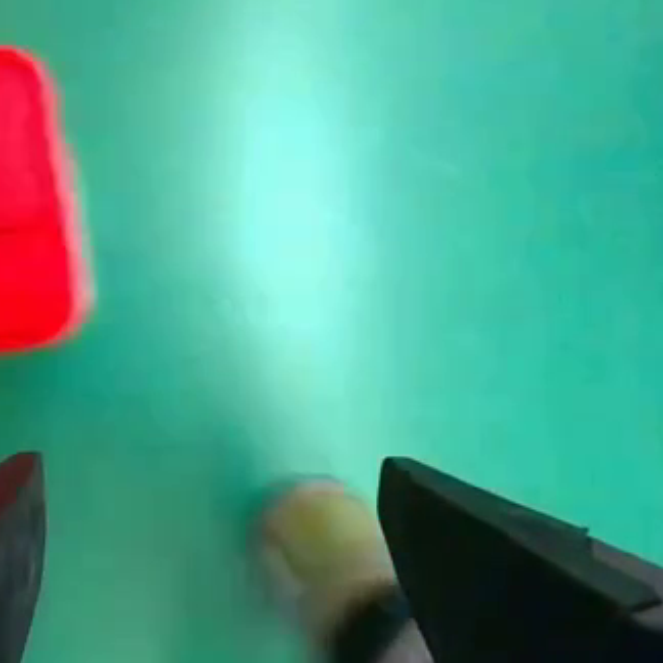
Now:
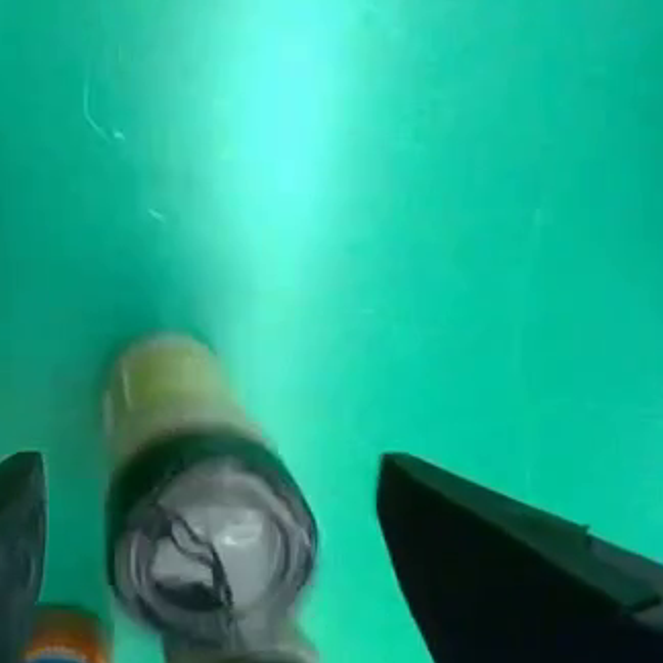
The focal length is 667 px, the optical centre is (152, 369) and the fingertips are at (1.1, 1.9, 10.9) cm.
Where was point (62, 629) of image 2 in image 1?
out of view
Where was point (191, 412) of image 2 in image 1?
[373, 564]
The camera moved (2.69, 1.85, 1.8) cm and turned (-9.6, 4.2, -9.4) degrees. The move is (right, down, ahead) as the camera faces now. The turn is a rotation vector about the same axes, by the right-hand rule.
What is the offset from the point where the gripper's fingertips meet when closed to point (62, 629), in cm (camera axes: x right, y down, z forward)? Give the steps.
Same point in image 1: out of view, so can't triangulate
Depth by eye ≈ 24.0 cm
Right of the camera = (x − centre x) × depth ÷ focal length = (62 − 152) × 24.0 ÷ 667 = -3.2 cm
Down from the camera = (y − centre y) × depth ÷ focal length = (629 − 369) × 24.0 ÷ 667 = 9.4 cm
Offset = (right, down, depth) − fingertips = (-3.2, 9.4, 24.0) − (1.1, 1.9, 10.9) = (-4.3, 7.5, 13.1) cm
Between the fingers? no
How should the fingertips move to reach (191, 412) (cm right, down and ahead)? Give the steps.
Same point in image 1: (373, 564)
Lens distortion: small
Without the rotation = (373, 564) rotated by (9.6, -4.2, 9.4) degrees = (289, 473)
Disparity in x = 289 − 191 = 98 px
Pixels from centre = 289 − 152 = 137 px
Depth = (focal length × move right − pixels from centre × move ahead) ÷ disparity = (667 × 2.69 − 137 × 1.8) ÷ 98 = (1794.23 − 246.6) ÷ 98 = 1547.63 ÷ 98 = 15.8 cm
Right of the camera = (x − centre x) × depth ÷ focal length = (191 − 152) × 15.8 ÷ 667 = 0.9 cm
Down from the camera = (y − centre y) × depth ÷ focal length = (412 − 369) × 15.8 ÷ 667 = 1.0 cm
Offset = (right, down, depth) − fingertips = (0.9, 1.0, 15.8) − (1.1, 1.9, 10.9) = (-0.2, -0.9, 4.9) cm
Between the fingers? no
